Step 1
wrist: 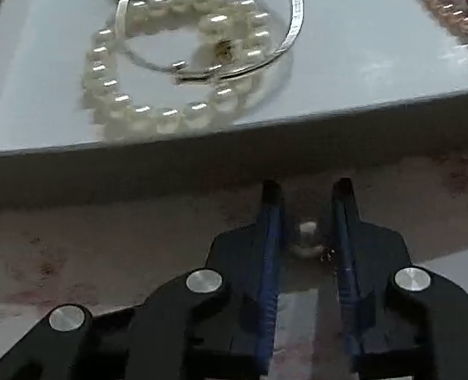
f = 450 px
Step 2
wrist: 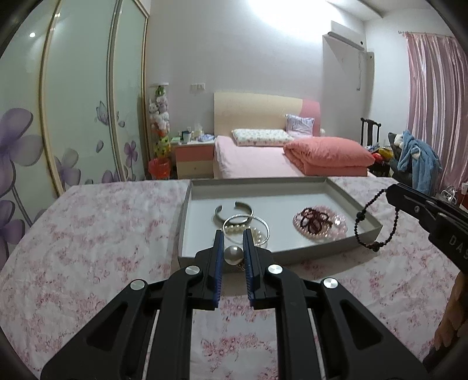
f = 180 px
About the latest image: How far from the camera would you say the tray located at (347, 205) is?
From where the picture was taken, the tray located at (347, 205) is about 32.7cm away.

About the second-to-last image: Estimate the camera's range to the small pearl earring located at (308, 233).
The camera's distance to the small pearl earring located at (308, 233) comes out to 12.3cm.

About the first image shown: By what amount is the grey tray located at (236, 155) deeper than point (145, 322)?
Seen from the camera, the grey tray located at (236, 155) lies further off than point (145, 322) by about 4.2cm.

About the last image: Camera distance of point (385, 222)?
The estimated depth of point (385, 222) from the camera is 28.6cm.

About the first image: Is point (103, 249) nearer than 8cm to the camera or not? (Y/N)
N.

